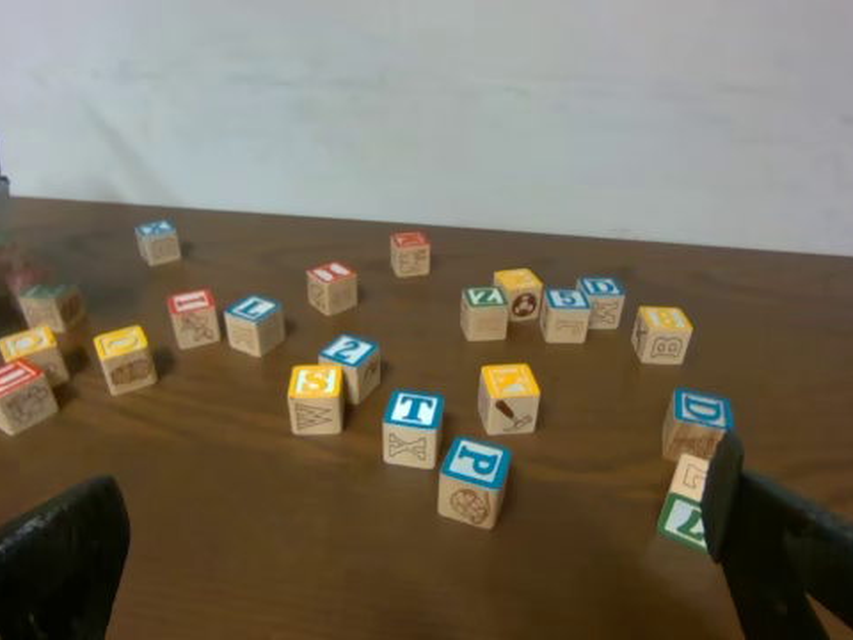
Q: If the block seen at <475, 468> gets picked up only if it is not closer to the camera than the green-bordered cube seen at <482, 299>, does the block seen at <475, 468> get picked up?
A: no
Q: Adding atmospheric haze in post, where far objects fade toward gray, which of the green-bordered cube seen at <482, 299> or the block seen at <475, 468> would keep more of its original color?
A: the block
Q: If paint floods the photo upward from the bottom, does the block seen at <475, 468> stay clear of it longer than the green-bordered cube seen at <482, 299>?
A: no
